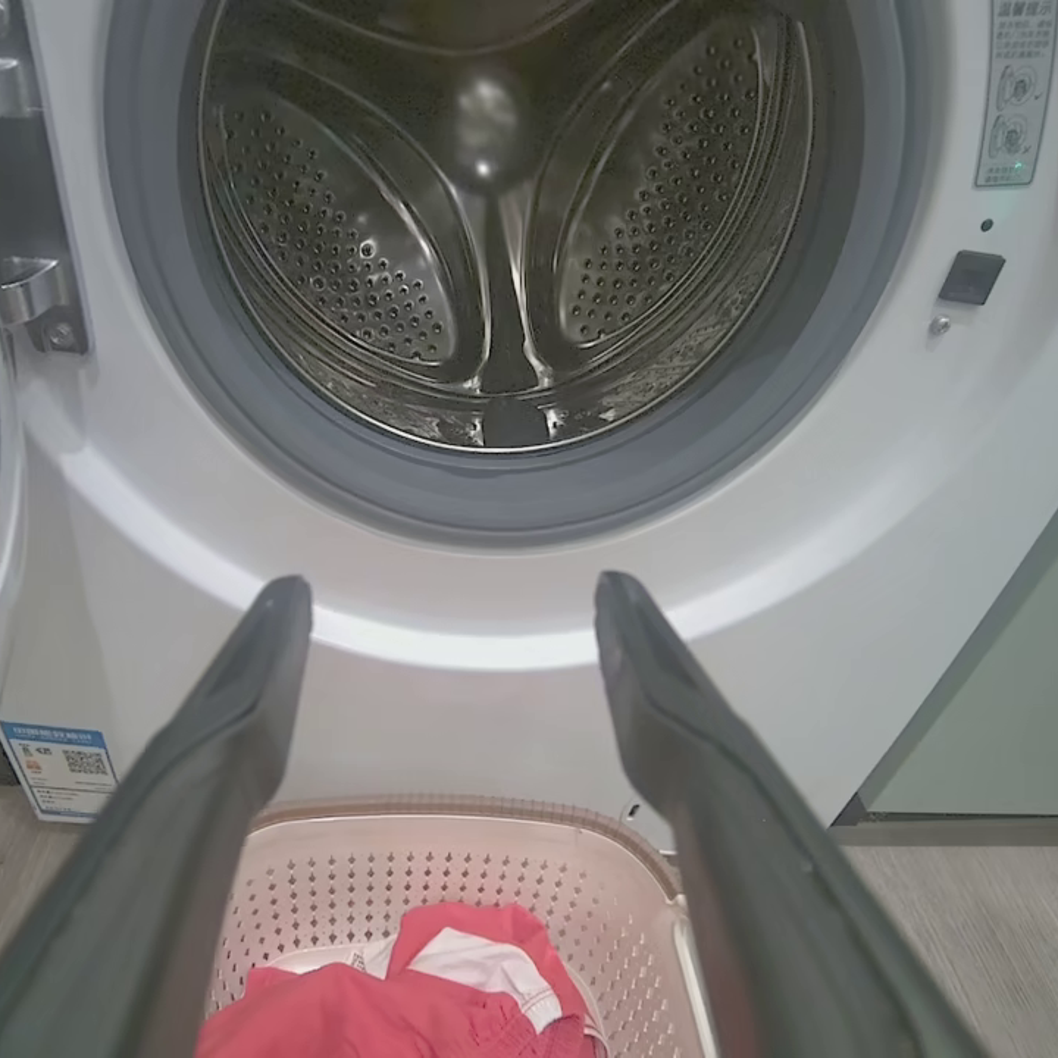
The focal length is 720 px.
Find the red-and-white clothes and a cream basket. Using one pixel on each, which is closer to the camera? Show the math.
Red-and-white clothes: at (418, 1001), depth ≈ 40.3 cm
Cream basket: at (447, 882), depth ≈ 49.1 cm
Depths: 40.3 < 49.1
Closer to the camera: red-and-white clothes
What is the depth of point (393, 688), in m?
0.45
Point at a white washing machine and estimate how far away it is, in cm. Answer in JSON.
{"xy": [447, 676], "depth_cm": 44.5}
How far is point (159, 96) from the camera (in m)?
0.27
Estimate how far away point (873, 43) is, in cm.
26.5
